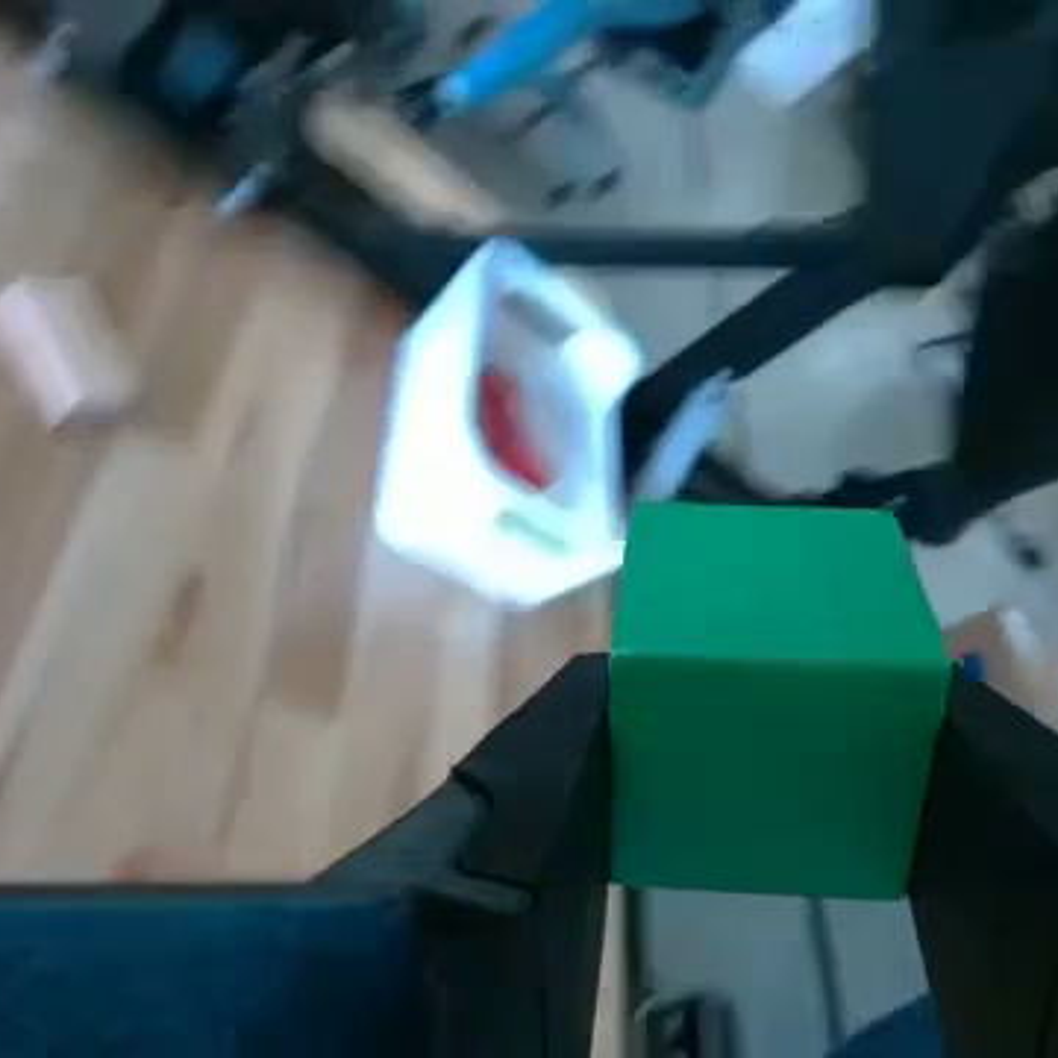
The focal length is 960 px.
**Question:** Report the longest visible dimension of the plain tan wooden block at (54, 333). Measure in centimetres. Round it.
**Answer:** 7

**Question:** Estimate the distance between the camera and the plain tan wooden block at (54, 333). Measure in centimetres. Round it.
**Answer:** 41

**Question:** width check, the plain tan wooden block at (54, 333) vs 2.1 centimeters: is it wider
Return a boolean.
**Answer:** True

